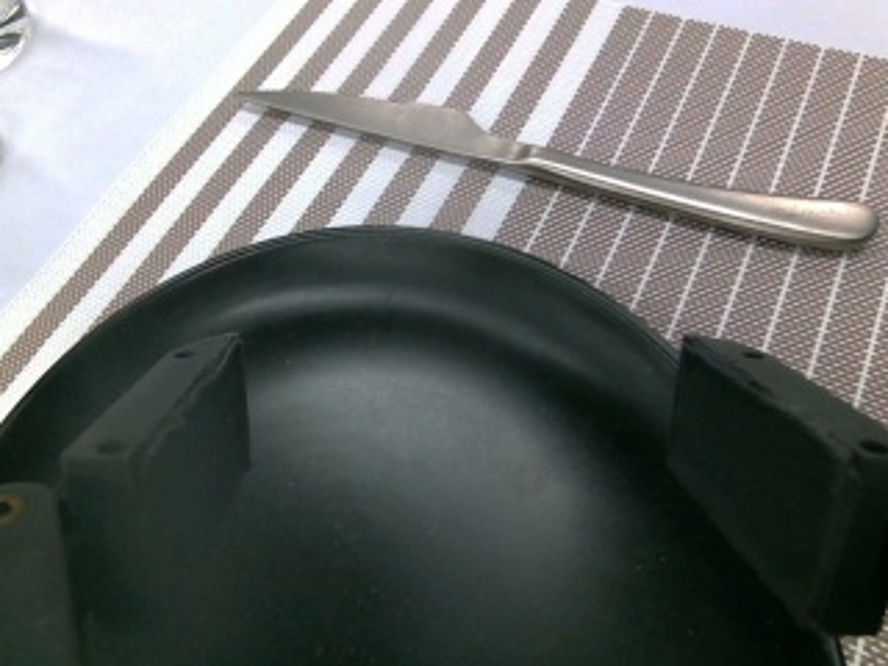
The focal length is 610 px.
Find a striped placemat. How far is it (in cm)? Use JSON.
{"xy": [709, 95], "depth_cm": 22.0}
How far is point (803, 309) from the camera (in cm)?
17.8
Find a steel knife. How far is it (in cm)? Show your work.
Location: (570, 170)
Endpoints: (257, 91), (873, 235)
Size in the image = √((873 − 257)² + (235 − 91)²) = 633 px
True size ≈ 22.5 cm
Depth = focal length × true size / size in the image = 610 × 22.5 / 633 = 21.7 cm
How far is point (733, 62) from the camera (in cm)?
22.6
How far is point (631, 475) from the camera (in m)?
0.151
